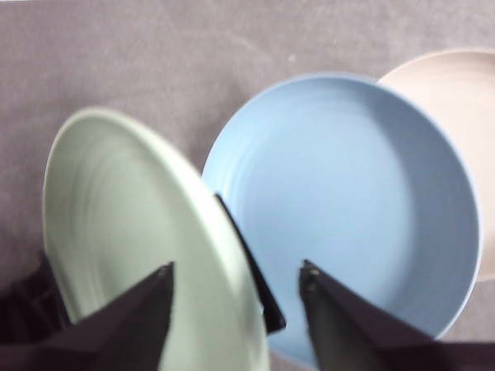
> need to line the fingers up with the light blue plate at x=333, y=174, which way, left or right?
right
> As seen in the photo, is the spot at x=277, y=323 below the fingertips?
yes
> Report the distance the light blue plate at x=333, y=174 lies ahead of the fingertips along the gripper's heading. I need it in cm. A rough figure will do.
14 centimetres
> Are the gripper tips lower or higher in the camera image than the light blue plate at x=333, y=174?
lower
